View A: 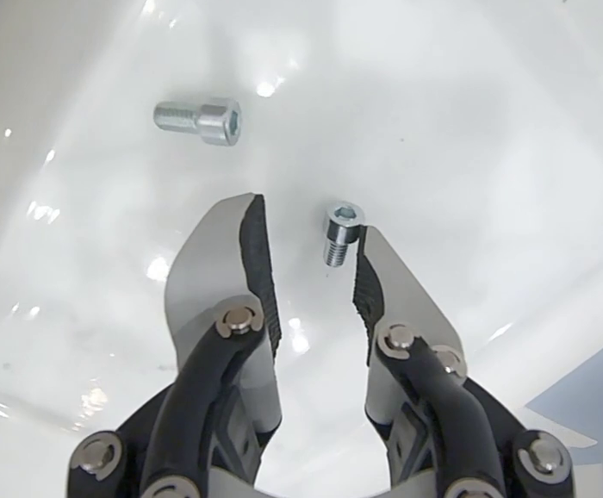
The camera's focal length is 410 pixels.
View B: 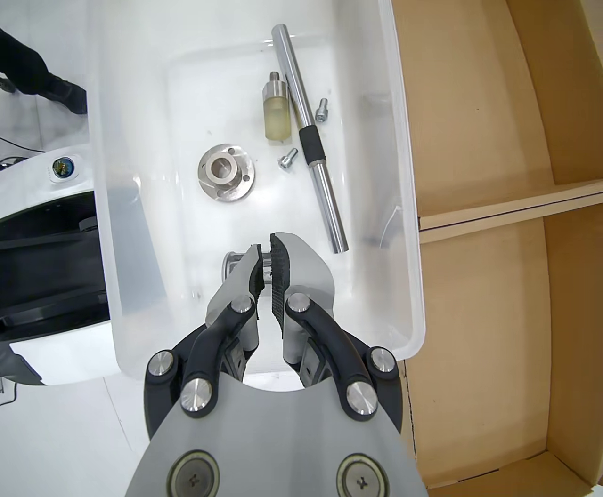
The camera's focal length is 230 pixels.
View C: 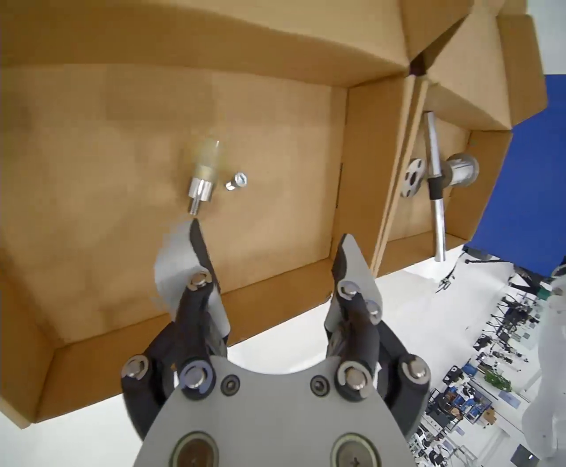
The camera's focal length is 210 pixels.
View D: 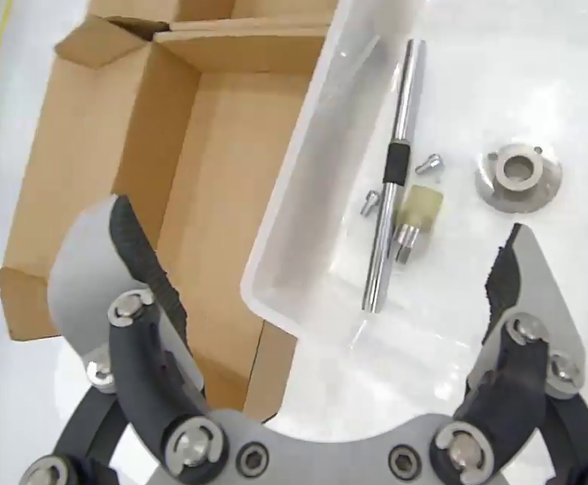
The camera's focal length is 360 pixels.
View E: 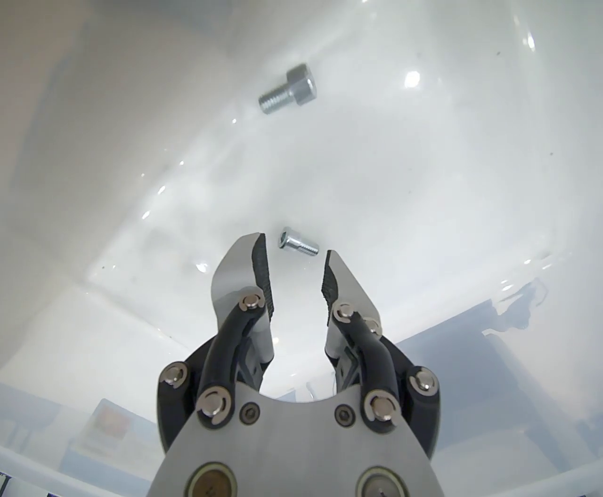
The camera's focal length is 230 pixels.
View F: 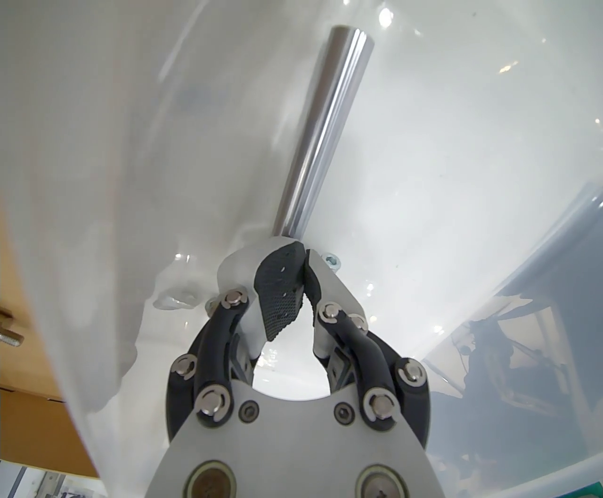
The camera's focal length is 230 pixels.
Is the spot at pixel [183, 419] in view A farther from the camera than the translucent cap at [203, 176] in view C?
no

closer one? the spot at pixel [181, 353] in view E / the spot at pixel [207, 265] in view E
spot at pixel [207, 265] in view E

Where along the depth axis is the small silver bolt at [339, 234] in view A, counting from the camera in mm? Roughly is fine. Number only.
130

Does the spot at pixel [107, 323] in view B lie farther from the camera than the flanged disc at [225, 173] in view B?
yes

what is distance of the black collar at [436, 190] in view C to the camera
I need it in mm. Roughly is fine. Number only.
302

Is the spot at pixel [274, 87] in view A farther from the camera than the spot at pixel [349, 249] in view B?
no

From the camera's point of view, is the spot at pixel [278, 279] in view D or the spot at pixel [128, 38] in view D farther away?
spot at pixel [128, 38] in view D

